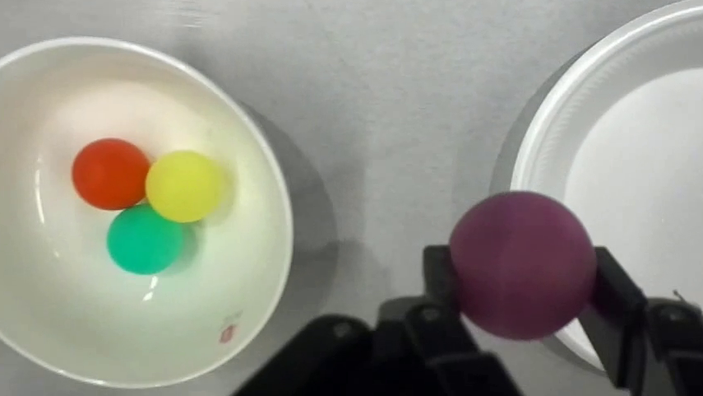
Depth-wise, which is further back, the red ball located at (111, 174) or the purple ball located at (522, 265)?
red ball
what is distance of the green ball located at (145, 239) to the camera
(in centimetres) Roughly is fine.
33
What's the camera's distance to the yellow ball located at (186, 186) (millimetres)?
322
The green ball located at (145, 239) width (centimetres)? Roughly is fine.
4
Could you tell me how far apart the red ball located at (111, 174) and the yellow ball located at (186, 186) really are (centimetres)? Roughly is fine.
4
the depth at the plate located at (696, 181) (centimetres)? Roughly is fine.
35
